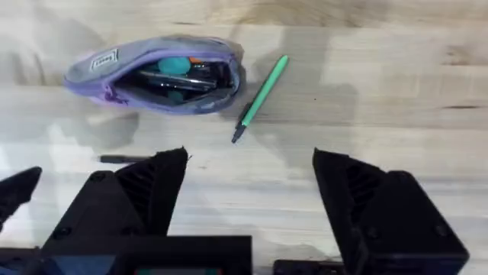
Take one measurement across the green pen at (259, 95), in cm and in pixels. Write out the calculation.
Real size ≈ 13.8 cm
Opposite edges: (232, 136), (286, 56)
Size in pixels = √((286 − 232)² + (136 − 56)²) = 97 px
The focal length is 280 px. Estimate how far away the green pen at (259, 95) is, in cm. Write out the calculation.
Distance from the camera = focal length × real size / size in pixels = 280 × 13.8 / 97 = 39.8 cm
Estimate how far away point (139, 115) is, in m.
0.42
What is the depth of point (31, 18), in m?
0.38
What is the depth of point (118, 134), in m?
0.43
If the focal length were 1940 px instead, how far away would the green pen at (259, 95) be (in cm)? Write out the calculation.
Distance from the camera = focal length × real size / size in pixels = 1940 × 13.8 / 97 = 276.0 cm
